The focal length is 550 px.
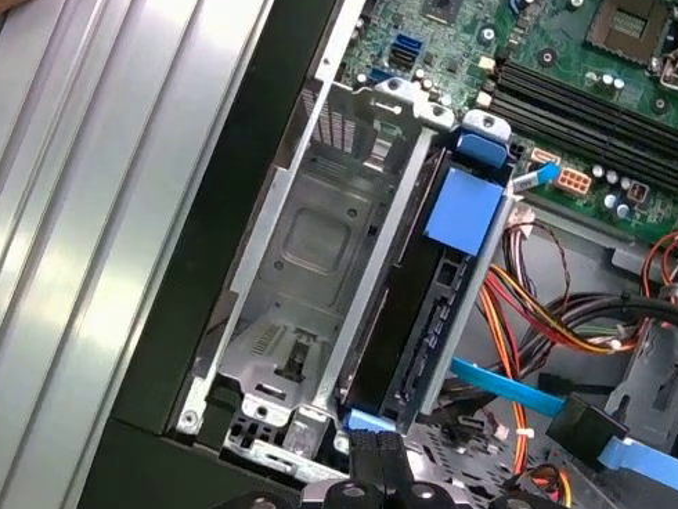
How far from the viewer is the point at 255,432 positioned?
19.1 cm

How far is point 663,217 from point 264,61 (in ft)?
0.899

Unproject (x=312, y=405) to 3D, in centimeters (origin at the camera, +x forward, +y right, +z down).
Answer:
(19.6, -1.0, 5.4)

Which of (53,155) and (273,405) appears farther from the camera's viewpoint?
(53,155)

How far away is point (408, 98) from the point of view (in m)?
0.189

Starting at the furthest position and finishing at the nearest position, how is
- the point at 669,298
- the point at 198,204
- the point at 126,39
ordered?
the point at 126,39 > the point at 669,298 > the point at 198,204

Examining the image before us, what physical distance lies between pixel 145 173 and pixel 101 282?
0.076 m

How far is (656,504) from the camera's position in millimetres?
281

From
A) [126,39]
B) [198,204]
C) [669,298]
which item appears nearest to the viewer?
[198,204]

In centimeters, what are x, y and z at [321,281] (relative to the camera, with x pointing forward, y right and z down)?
(34.7, -1.1, 1.7)

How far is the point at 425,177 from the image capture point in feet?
0.643

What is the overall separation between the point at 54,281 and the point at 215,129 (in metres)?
0.143

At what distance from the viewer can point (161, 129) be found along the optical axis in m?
0.351

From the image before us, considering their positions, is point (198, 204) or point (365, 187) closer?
point (198, 204)

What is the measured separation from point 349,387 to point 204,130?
0.718 ft

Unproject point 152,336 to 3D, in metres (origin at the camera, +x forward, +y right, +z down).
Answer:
(0.177, -0.060, 0.026)

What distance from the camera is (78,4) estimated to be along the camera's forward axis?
1.140 feet

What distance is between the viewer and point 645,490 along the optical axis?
293 mm

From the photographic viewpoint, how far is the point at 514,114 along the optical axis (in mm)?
323

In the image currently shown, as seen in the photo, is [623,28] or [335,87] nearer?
[335,87]

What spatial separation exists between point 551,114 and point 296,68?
0.209 meters

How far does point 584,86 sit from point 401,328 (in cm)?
22.4

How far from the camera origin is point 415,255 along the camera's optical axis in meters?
0.196
